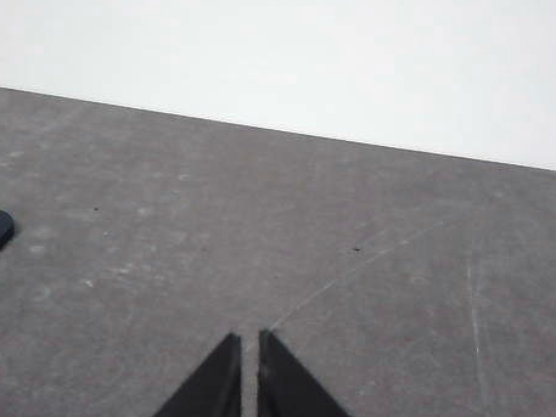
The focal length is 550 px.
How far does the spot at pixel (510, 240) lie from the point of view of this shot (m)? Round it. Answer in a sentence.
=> The distance from the camera to the spot at pixel (510, 240) is 0.53 m.
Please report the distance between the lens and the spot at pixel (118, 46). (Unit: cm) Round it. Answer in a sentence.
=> The distance between the lens and the spot at pixel (118, 46) is 69 cm.
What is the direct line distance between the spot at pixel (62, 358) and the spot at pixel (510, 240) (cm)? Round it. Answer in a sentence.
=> Measured in 3D, the distance from the spot at pixel (62, 358) to the spot at pixel (510, 240) is 41 cm.
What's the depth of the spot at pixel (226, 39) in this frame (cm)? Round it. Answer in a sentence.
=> Relative to the camera, the spot at pixel (226, 39) sits at a depth of 68 cm.
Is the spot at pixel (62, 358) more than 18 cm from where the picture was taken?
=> yes
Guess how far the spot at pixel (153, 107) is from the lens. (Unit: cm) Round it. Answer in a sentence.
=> Measured from the camera, the spot at pixel (153, 107) is 72 cm away.
